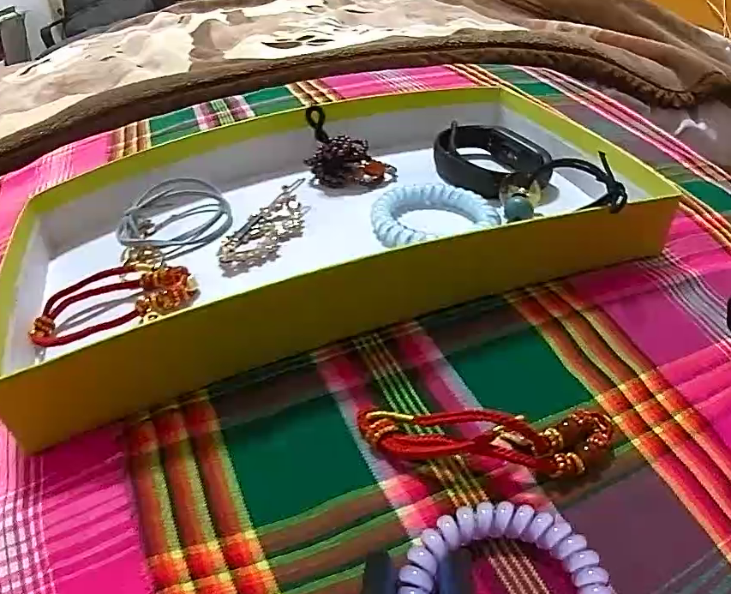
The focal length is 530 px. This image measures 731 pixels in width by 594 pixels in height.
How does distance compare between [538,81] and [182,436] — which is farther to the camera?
[538,81]

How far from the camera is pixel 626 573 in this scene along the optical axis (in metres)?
0.109

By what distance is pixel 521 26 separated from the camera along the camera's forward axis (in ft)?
3.480

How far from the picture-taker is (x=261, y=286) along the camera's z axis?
148 millimetres

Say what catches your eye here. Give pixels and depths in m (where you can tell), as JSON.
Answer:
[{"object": "yellow-green tray", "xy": [338, 306], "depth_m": 0.165}, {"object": "black band", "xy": [492, 156]}, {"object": "red cord bracelet", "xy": [115, 306]}, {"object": "pale blue coil", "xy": [432, 212], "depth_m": 0.237}, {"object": "lilac coil bracelet", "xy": [582, 589]}]

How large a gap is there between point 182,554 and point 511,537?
0.086m

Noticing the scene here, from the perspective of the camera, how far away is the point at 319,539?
0.401ft

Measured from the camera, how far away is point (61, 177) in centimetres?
32.6

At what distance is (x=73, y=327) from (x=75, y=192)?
90 mm

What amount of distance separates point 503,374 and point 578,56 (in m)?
0.614

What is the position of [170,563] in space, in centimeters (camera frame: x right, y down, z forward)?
(-5.2, 6.5, 11.7)

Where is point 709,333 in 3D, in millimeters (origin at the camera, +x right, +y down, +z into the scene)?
(137, 7, 180)

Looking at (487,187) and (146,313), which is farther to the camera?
(487,187)

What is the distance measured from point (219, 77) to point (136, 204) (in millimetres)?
341

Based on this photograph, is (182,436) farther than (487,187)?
No

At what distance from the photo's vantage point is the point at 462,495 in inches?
5.14

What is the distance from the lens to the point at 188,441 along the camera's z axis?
0.147 metres

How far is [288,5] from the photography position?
1321 mm
